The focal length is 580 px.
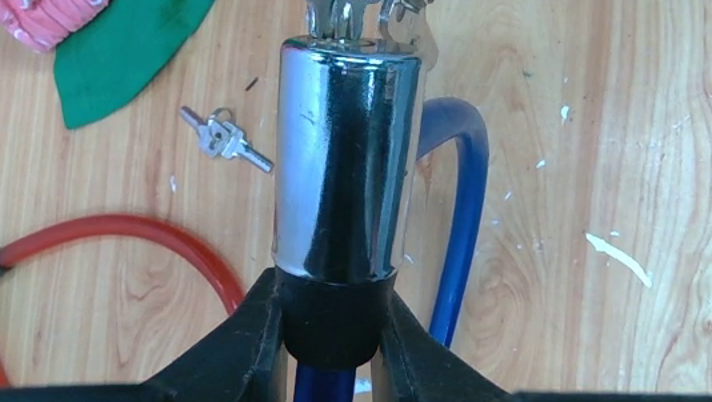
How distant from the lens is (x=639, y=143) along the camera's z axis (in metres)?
0.261

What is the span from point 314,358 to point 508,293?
182 mm

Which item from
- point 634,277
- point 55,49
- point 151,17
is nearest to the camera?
point 634,277

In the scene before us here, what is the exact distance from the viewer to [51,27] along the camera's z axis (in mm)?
359

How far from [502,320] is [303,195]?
0.198 m

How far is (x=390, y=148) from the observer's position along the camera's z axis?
0.093m

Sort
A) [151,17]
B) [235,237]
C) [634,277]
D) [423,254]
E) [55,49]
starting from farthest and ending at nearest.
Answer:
[55,49] > [151,17] > [235,237] > [423,254] > [634,277]

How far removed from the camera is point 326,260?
0.099 m

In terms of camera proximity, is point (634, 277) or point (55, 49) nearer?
point (634, 277)

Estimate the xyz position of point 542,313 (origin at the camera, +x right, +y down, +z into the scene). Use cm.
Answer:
(8.6, 5.2, 26.5)

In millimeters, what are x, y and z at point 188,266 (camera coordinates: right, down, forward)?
(-96, 38, 328)

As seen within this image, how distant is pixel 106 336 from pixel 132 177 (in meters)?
0.097

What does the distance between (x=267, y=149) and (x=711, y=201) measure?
0.711 ft

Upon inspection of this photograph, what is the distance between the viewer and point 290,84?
0.302 ft

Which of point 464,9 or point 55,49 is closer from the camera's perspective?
point 464,9

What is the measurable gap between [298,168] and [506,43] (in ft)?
0.723

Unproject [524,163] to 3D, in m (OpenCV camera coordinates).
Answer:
(0.080, -0.018, 0.276)

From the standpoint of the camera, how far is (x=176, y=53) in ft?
1.147

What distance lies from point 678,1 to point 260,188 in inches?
8.73

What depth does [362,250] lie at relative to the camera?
0.098m

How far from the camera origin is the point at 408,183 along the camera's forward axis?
100mm

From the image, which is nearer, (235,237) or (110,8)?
(235,237)

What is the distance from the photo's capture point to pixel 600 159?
0.871ft
